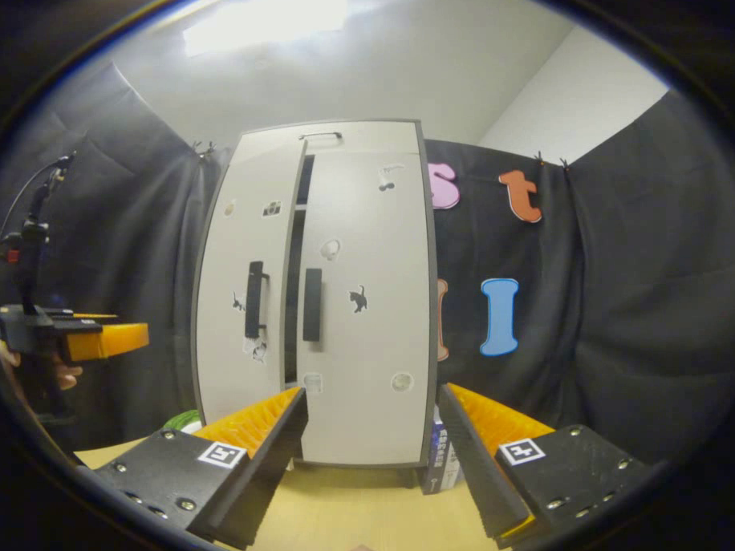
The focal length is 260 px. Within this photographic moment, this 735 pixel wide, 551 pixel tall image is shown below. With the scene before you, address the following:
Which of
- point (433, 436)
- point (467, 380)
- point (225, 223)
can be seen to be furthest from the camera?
point (467, 380)

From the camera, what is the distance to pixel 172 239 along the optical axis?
0.742 metres

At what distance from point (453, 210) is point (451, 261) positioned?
0.710ft

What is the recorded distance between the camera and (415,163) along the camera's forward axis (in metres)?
0.542

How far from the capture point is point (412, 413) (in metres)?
0.420

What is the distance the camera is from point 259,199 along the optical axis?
0.534 meters

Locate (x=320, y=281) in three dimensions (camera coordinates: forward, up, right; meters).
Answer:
(0.472, -0.013, -0.088)

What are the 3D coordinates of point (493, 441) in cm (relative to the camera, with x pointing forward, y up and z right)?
(7.5, -7.7, 5.2)

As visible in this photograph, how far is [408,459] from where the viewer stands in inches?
15.70

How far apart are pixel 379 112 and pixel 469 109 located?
710 mm

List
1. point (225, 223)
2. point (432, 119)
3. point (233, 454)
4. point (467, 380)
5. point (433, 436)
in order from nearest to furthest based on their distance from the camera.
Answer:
point (233, 454)
point (433, 436)
point (225, 223)
point (467, 380)
point (432, 119)

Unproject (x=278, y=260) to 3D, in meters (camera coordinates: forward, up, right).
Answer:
(0.499, 0.036, -0.182)

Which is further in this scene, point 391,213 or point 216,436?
point 391,213

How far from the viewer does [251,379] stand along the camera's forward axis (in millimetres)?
443

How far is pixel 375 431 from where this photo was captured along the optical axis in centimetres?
41.5

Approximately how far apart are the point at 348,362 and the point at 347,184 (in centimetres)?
41.8

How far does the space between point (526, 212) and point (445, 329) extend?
2.029 feet

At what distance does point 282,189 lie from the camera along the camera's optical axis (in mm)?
537

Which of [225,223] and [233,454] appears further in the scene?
[225,223]

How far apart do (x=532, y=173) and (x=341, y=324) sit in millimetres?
1094

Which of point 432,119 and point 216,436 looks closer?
point 216,436

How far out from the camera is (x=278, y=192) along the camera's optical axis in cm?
53.5

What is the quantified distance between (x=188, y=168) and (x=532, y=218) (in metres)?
1.451
